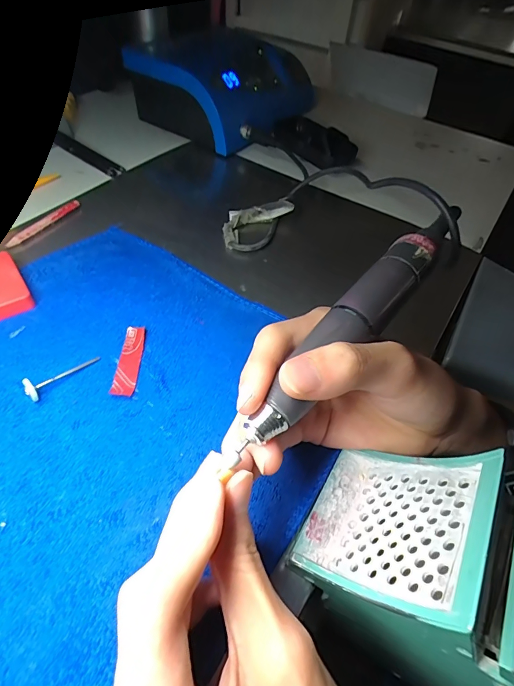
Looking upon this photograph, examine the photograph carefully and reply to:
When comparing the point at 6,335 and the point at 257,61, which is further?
the point at 257,61

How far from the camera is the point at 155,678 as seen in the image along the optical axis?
0.329 feet

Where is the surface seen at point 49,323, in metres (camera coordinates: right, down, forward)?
(-0.149, -0.014, 0.273)

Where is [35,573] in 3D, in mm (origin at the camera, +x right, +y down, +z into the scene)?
(-106, 110, 181)

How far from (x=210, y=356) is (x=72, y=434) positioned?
99 millimetres

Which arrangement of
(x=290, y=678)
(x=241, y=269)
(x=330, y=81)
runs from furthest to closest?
(x=330, y=81)
(x=241, y=269)
(x=290, y=678)

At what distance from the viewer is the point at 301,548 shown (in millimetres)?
194

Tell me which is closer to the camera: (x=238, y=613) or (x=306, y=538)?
(x=238, y=613)

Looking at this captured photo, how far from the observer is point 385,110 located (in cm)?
61.0

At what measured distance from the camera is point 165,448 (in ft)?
0.736

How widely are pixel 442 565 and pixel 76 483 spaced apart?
183 millimetres

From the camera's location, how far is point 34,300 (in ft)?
0.930

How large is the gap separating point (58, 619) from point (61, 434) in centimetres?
9.2

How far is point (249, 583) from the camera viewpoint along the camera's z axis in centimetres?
13.9

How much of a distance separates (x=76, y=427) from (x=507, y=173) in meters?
0.642

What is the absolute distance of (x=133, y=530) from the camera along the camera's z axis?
0.196 meters

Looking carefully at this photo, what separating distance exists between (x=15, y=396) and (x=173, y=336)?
0.343ft

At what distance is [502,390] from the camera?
0.307m

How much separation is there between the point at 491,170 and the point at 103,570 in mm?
644

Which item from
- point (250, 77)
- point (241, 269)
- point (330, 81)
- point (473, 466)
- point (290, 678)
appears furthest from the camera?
point (330, 81)

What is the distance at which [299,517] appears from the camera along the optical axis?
20.6 centimetres

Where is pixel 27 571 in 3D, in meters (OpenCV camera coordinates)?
(-0.109, 0.109, 0.181)

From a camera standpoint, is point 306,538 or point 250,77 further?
point 250,77
